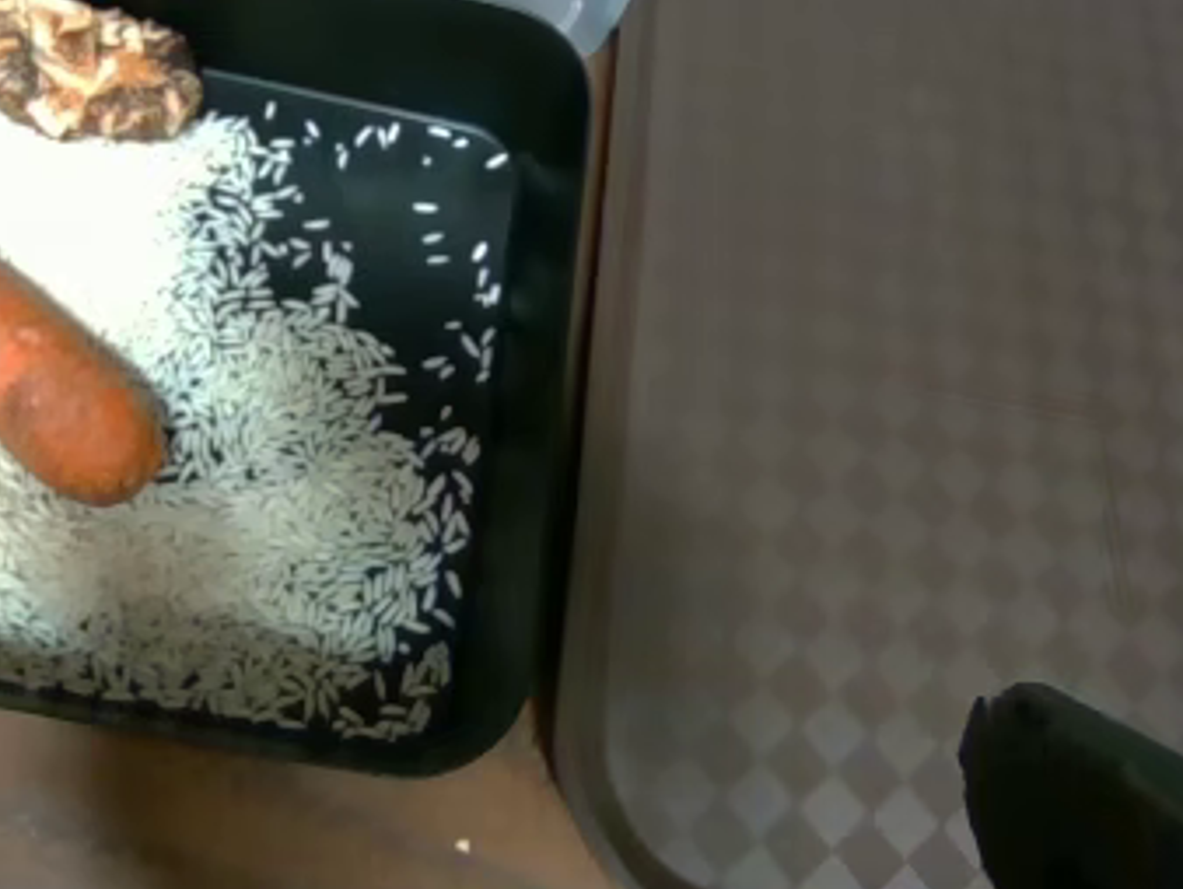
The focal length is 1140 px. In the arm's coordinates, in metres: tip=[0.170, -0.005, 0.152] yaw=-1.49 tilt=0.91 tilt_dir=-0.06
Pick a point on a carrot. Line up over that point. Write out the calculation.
Carrot: pixel (43, 383)
Where the gripper would land: (293, 828)
Offset right in the picture ≈ -0.059 m
Offset up in the picture ≈ 0.084 m
Picture right, in the arm's axes = (cos(yaw), sin(yaw)) = (cos(-1.49), sin(-1.49)) = (0.081, -0.997)
Picture up, in the arm's axes = (-sin(yaw), cos(yaw)) = (0.997, 0.081)
Move = offset right · picture right + offset up · picture up = -0.059 · (0.081, -0.997) + 0.084 · (0.997, 0.081) = (0.079, 0.066) m
Target = tip + move = (0.170, -0.005) + (0.079, 0.066) = (0.249, 0.061) m
Distance to move = √(0.079² + 0.066²) = 0.103 m
Already lined up (within 0.02 m)? 0.103 ≥ 0.02, so no
